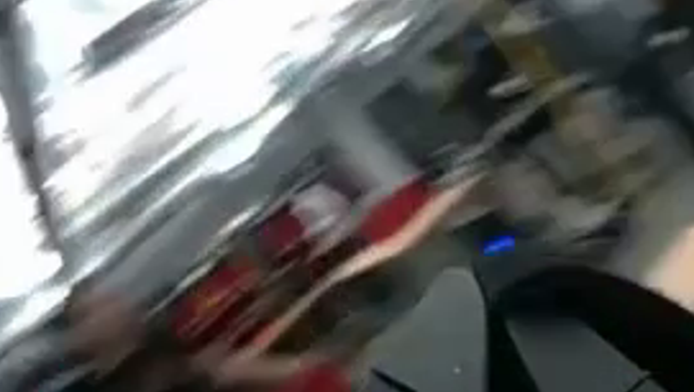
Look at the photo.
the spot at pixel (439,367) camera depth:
3.0 inches
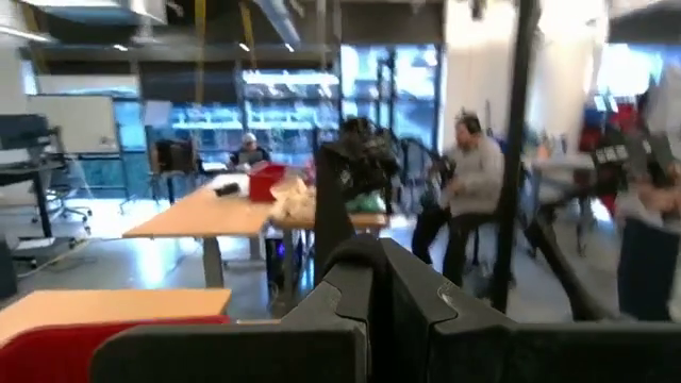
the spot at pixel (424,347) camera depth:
2.4 inches
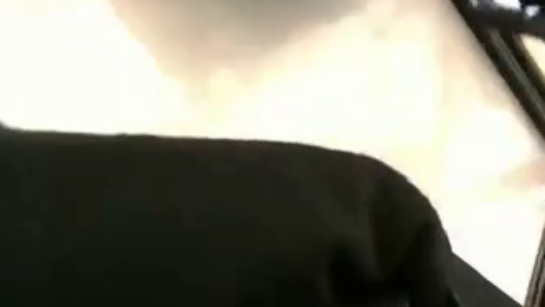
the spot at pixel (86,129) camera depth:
12.1 inches
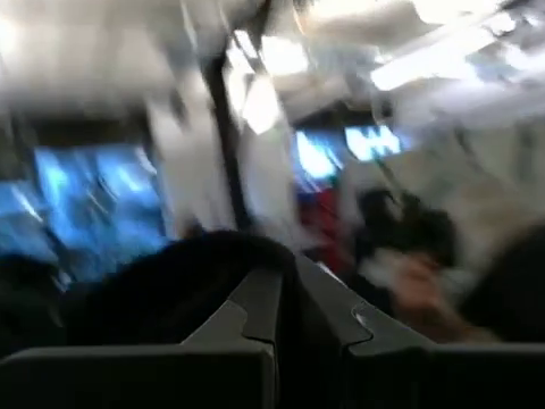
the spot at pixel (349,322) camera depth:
2.6 inches
